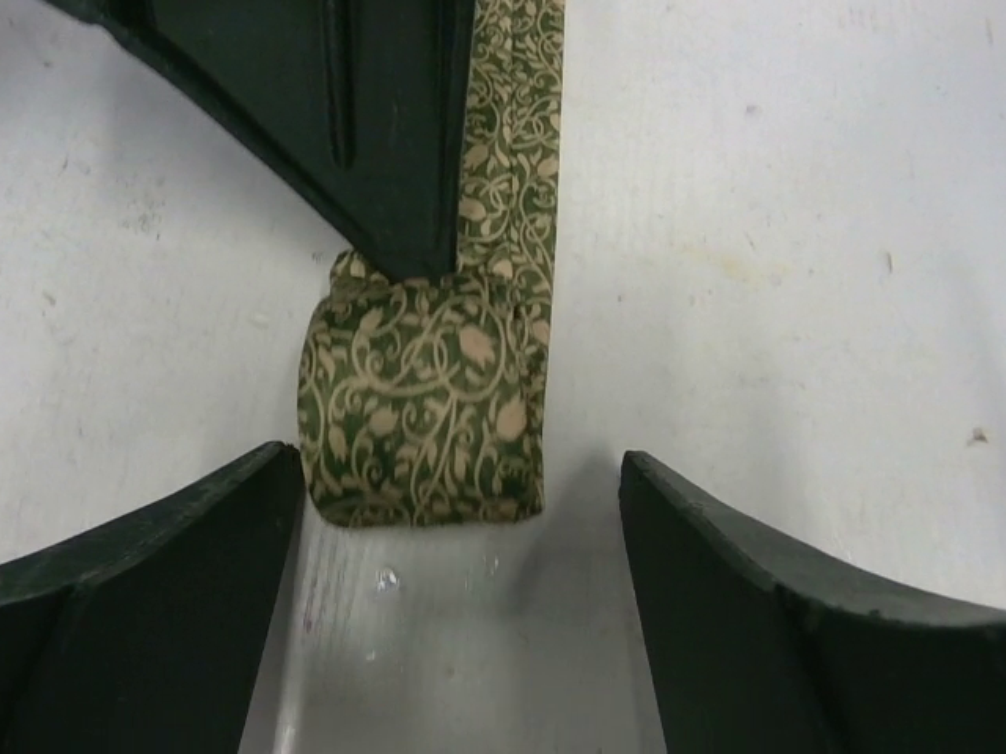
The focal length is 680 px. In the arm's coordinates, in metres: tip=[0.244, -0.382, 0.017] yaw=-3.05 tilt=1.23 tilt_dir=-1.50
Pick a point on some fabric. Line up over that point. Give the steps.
Fabric: pixel (425, 352)
Going straight down, the gripper lands at: (455, 462)
Offset right in the picture ≈ -0.007 m
Offset up in the picture ≈ 0.018 m
Picture right, in the arm's axes = (cos(yaw), sin(yaw)) = (cos(-3.05), sin(-3.05)) = (-0.996, -0.091)
Picture up, in the arm's axes = (-sin(yaw), cos(yaw)) = (0.091, -0.996)
Move = offset right × picture right + offset up × picture up = -0.007 × (-0.996, -0.091) + 0.018 × (0.091, -0.996) = (0.009, -0.017) m
Goal = tip + move = (0.244, -0.382) + (0.009, -0.017) = (0.253, -0.399) m
Length of the move = √(0.009² + (-0.017)²) = 0.019 m
Lined up before moving (within 0.02 m)? 0.019 < 0.02, so yes
